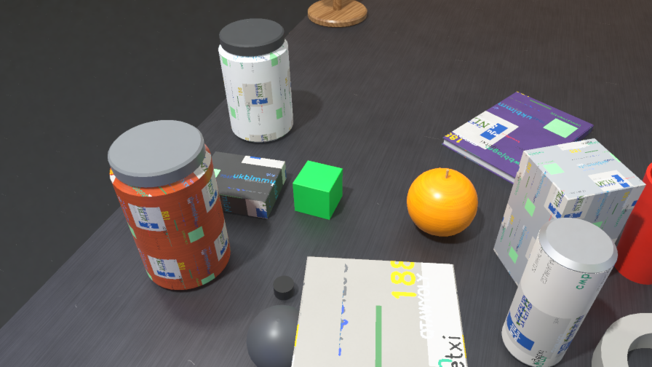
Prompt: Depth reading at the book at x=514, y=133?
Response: 66.7 cm

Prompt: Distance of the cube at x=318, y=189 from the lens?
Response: 54.1 cm

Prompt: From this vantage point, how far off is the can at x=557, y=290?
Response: 36.1 cm

